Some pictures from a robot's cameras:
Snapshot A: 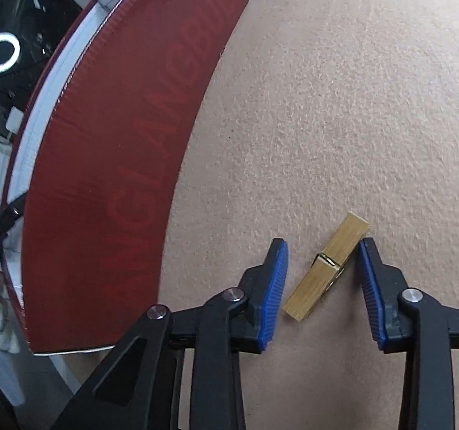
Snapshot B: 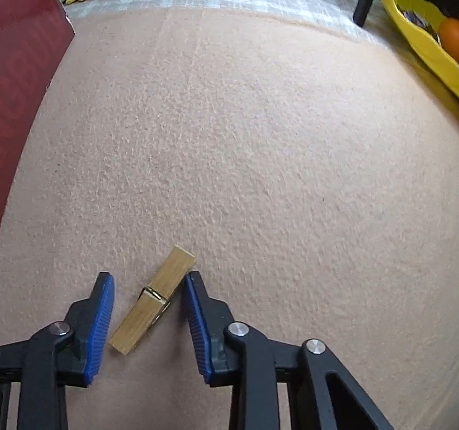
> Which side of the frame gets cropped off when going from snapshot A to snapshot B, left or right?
left
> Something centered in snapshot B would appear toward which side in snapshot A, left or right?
right
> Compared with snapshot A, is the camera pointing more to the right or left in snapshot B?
right
